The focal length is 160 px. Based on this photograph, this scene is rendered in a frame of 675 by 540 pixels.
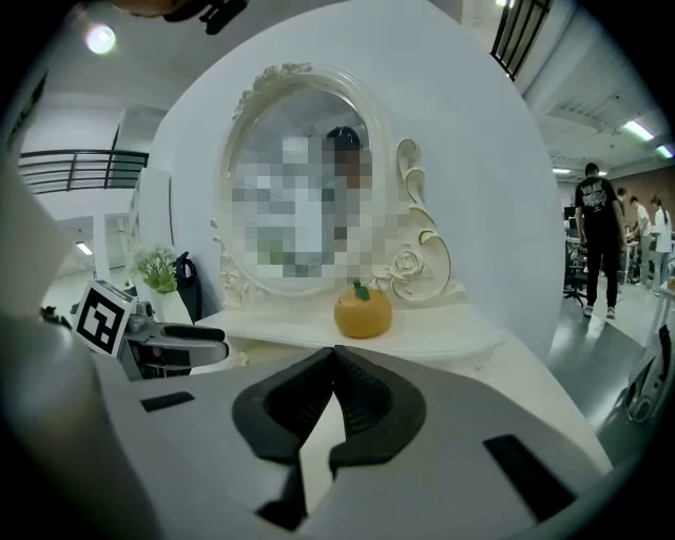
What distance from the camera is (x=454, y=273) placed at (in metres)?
0.273

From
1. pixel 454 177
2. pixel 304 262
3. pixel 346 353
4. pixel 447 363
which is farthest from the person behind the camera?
pixel 304 262

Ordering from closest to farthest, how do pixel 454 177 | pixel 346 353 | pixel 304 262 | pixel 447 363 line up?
pixel 346 353 → pixel 447 363 → pixel 454 177 → pixel 304 262

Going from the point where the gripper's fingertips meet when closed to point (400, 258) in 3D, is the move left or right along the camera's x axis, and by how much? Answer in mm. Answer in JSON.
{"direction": "right", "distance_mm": 121}

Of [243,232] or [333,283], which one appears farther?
[243,232]

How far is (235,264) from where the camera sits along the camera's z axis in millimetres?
437

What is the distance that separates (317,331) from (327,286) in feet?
0.329

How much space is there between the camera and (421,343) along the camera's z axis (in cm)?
19.9

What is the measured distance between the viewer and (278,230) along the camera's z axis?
1.338 ft

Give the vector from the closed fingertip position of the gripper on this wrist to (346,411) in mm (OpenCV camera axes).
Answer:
(12, 43, -21)

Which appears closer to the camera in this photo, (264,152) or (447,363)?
(447,363)

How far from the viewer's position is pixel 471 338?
0.174 m

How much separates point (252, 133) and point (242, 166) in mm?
111

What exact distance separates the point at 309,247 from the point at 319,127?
1.013ft

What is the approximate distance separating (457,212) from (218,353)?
43.3 centimetres

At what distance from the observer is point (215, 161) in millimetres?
394

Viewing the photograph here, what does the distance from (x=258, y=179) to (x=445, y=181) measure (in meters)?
0.475

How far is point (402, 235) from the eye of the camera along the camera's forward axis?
28.0cm

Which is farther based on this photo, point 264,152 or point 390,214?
point 264,152

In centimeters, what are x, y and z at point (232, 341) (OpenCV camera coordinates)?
(-26.9, 18.6, 34.2)

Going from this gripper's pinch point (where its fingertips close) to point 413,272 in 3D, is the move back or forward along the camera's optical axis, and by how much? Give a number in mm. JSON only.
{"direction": "forward", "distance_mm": 167}

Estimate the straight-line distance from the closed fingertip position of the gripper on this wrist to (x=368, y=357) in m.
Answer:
0.031

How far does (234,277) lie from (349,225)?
1.272 ft

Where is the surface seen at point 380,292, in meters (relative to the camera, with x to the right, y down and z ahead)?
(0.069, 0.040, 0.256)

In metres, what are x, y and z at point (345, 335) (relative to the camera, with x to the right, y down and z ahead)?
(0.012, 0.113, 0.253)

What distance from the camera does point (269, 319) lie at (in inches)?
15.11

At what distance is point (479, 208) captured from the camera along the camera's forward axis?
24.0cm
